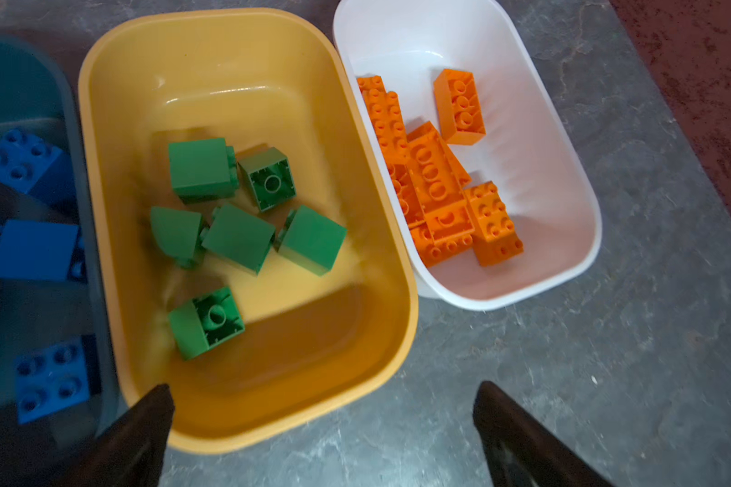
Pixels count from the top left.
Question: which way must the mustard yellow plastic tub at [240, 76] travel sideways to end up centred in the photo?
Answer: Right.

Question: In a straight line, is the white container at [410, 28] within 70 cm of where the gripper's fingertips are?
Answer: Yes.

Question: Does 20 cm of forward motion overshoot the green brick at [313, 235], in terms of where the gripper's fingertips end up?
Answer: Yes.

